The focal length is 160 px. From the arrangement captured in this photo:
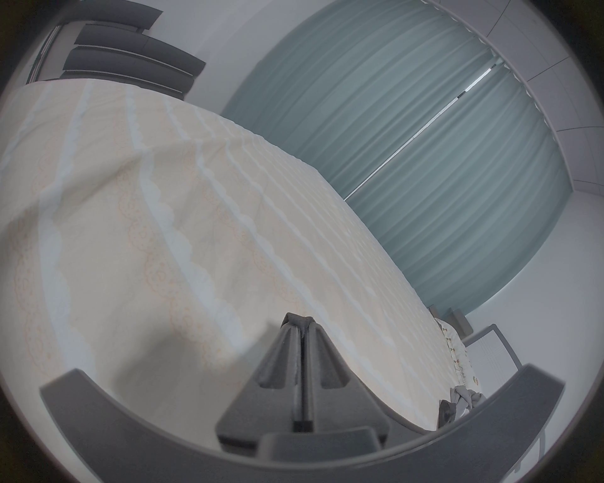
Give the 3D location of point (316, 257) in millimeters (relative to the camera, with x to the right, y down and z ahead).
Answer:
(21, 21, 223)

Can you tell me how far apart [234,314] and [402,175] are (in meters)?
1.385

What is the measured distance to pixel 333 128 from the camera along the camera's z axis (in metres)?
1.163

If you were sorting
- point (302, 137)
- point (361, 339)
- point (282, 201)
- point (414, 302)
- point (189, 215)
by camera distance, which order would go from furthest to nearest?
point (302, 137) > point (414, 302) > point (282, 201) > point (361, 339) > point (189, 215)

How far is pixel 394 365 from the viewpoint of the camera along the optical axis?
0.182 meters

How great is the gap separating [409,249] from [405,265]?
14.5 centimetres

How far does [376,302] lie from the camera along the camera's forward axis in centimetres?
27.6

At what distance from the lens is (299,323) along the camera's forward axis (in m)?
0.086

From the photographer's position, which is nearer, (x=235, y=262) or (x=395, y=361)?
(x=235, y=262)

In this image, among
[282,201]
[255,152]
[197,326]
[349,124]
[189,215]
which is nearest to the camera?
[197,326]

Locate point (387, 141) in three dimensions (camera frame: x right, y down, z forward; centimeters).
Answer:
(66.6, -77.8, 104.4)

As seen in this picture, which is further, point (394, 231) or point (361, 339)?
point (394, 231)

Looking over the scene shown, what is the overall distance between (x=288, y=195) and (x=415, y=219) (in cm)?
121.0

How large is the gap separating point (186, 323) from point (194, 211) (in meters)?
0.090

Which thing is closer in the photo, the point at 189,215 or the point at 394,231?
the point at 189,215

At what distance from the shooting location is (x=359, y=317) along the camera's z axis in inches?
7.92

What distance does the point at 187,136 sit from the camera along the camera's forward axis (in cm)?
17.5

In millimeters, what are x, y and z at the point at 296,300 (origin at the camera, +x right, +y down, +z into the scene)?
(-4, 54, 142)

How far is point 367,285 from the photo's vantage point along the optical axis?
300mm

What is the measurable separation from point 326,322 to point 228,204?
15.7cm

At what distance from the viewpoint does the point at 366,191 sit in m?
1.189

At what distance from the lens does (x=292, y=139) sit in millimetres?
1314

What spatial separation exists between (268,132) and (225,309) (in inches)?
67.49
